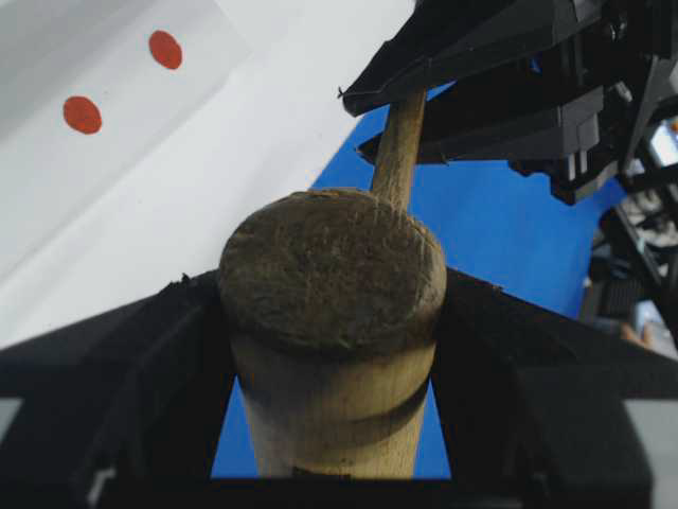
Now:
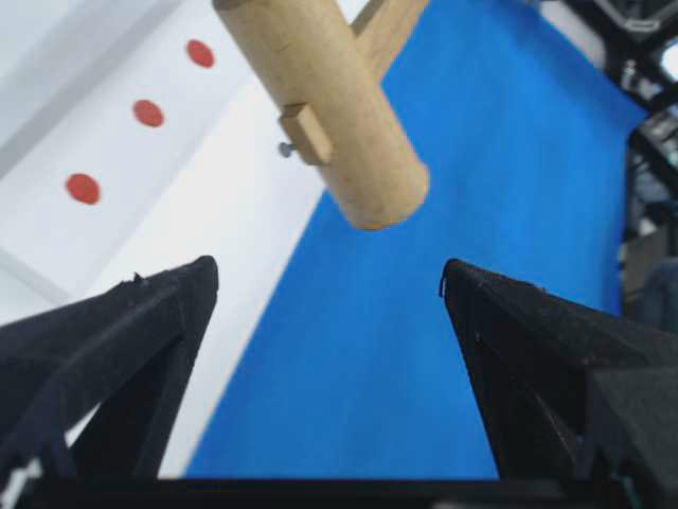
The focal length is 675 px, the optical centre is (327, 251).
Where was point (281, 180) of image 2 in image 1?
[224, 219]
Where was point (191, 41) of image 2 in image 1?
[158, 32]
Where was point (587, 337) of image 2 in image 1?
on the gripper
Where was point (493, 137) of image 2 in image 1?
[467, 200]
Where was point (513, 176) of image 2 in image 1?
[478, 247]
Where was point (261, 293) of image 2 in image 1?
hidden
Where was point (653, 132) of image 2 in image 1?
[624, 218]
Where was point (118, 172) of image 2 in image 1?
[24, 186]
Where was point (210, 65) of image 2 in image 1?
[171, 68]
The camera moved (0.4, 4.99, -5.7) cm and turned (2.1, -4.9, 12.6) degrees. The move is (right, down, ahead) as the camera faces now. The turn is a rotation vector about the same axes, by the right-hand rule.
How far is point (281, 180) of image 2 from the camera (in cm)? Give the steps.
Same point in image 1: (224, 219)
Lens distortion: small
Corrected for the turn = (224, 219) rotated by (-2.1, 4.9, -12.6) degrees = (280, 260)
Disparity in y = 260 - 180 = 80 px
Pixels from centre = 260 - 251 = 9 px
Depth = (focal length * move down - pixels from centre * move ahead) / disparity = (675 * 4.99 - 9 * (-5.7)) / 80 = (3368.25 - (-51.3)) / 80 = 3419.55 / 80 = 42.7 cm
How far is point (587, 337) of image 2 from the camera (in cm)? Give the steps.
Same point in image 1: it moves with the camera, so can't triangulate
Depth ≈ 10.4 cm
